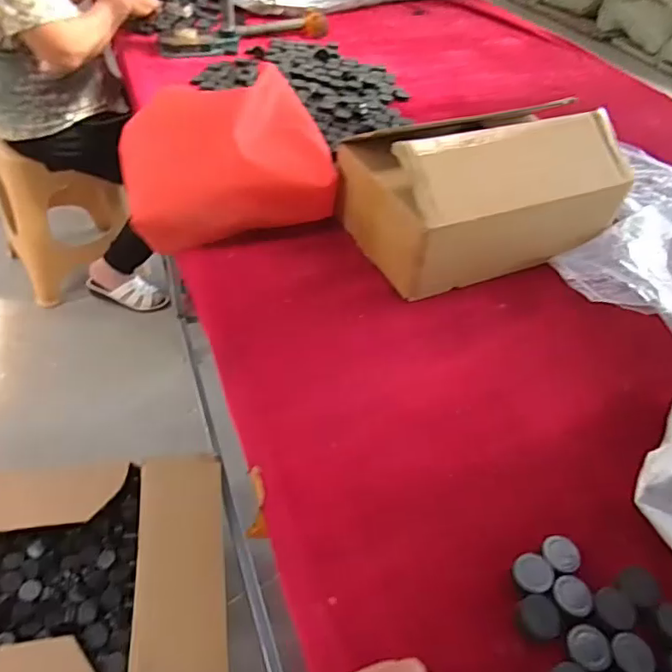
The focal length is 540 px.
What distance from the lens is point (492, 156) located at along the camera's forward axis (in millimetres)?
719

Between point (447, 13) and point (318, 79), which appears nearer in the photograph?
point (318, 79)

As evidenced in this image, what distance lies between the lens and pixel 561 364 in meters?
0.674

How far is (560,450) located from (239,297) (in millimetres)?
428

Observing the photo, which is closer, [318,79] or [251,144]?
[251,144]

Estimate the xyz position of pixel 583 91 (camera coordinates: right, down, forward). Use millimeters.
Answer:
(624, -618, 1349)

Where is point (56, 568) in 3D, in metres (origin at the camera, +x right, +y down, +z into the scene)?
(-0.502, 0.417, 0.985)

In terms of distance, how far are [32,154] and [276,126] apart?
0.984 metres

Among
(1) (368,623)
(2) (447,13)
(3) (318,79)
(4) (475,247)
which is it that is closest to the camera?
(1) (368,623)

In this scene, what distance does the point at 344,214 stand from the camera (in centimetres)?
83.0

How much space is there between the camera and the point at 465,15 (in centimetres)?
185.8

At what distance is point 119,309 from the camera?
1787 millimetres

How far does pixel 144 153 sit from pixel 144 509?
27.03 inches

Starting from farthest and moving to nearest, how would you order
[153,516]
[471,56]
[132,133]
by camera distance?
1. [471,56]
2. [153,516]
3. [132,133]

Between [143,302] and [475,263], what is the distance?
1310 mm

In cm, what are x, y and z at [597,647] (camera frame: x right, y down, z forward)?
(20.7, 24.6, 43.1)

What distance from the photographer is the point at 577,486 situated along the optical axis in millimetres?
553

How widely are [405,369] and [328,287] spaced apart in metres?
0.161

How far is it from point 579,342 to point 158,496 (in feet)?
2.770

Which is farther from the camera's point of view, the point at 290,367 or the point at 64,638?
the point at 64,638

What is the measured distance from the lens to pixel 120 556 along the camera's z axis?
3.331 ft

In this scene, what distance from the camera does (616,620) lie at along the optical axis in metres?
0.446

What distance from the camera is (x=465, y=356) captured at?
68.1 centimetres
